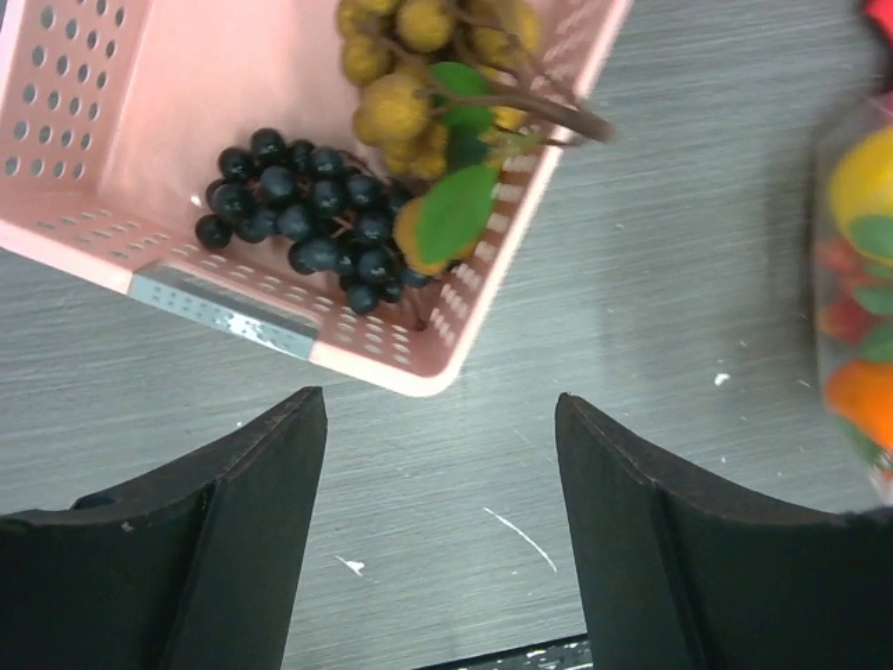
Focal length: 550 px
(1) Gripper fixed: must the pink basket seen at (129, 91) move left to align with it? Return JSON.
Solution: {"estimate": false}
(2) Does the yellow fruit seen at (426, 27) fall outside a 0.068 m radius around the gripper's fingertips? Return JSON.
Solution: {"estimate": true}
